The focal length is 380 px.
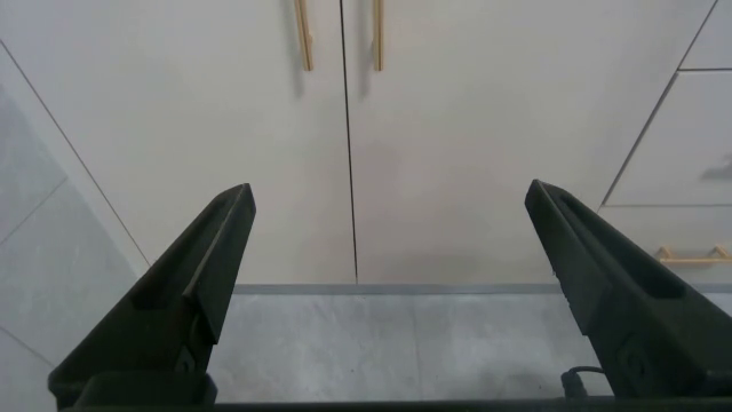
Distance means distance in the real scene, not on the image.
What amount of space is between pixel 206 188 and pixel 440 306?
1.743ft

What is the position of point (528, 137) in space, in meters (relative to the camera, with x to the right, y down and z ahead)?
(0.225, -0.097, 0.509)

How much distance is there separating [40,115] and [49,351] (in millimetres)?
328

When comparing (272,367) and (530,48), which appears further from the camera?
(272,367)

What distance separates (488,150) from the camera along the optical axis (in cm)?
52.1

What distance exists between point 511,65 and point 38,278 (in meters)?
0.68

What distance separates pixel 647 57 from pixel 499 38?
18.3 centimetres

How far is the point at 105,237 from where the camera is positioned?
2.097ft

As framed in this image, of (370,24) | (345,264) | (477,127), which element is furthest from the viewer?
(345,264)

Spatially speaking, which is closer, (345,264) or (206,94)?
(206,94)

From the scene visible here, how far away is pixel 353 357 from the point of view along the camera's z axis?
73.7 cm

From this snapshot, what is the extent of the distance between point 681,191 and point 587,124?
228mm

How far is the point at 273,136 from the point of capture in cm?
50.4

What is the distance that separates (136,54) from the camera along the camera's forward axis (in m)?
0.43

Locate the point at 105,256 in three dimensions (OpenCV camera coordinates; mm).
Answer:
(-441, 82, 638)

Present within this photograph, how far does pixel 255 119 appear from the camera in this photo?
0.49 metres

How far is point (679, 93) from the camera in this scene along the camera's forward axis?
0.47m

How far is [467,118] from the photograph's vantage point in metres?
0.49

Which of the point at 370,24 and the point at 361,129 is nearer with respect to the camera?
the point at 370,24

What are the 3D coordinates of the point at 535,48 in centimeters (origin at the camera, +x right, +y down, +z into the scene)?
(19.7, -18.3, 42.6)

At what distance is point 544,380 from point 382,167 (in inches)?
20.51

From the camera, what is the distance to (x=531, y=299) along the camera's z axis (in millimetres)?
823

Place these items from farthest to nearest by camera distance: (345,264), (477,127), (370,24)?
(345,264)
(477,127)
(370,24)
